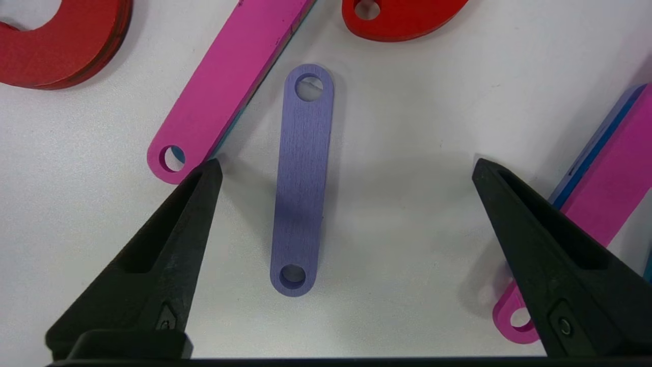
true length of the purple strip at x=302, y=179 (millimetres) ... 88
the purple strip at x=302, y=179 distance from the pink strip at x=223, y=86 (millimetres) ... 44
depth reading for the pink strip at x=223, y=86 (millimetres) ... 118
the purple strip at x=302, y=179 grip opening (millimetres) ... 18
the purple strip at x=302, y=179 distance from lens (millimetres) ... 122
